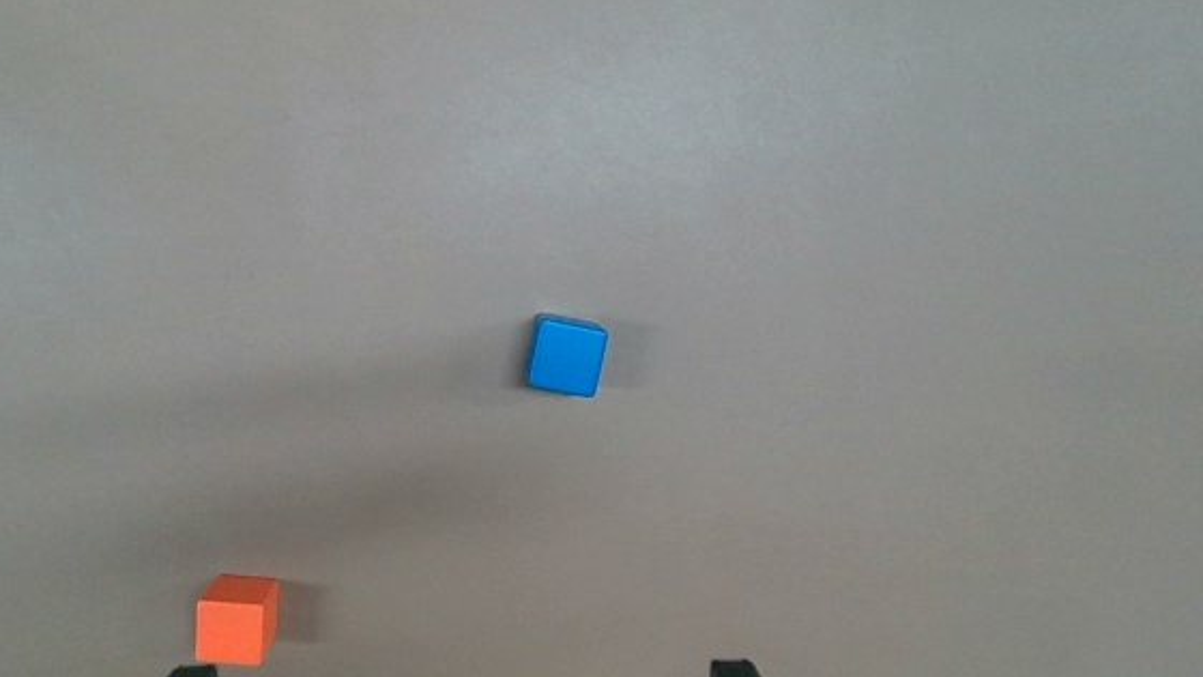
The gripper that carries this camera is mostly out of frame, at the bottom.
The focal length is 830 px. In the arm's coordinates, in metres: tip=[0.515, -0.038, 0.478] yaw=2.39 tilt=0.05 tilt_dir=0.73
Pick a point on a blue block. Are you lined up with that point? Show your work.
Blue block: pixel (570, 347)
Where the gripper would land: (503, 349)
Offset right in the image: about 0.049 m
Offset up in the image: about 0.008 m
Image right, in the arm's axes = (cos(yaw), sin(yaw)) = (cos(2.39), sin(2.39)) = (-0.731, 0.683)
Image up, in the arm's axes = (-sin(yaw), cos(yaw)) = (-0.683, -0.731)
Move = offset right * image right + offset up * image up = 0.049 * (-0.731, 0.683) + 0.008 * (-0.683, -0.731) = (-0.041, 0.028) m
Goal = tip + move = (0.515, -0.038) + (-0.041, 0.028) = (0.474, -0.010) m
Length of the move = sqrt((-0.041)^2 + 0.028^2) = 0.050 m
Lined up (within 0.02 m)? 0.050 >= 0.02, so no
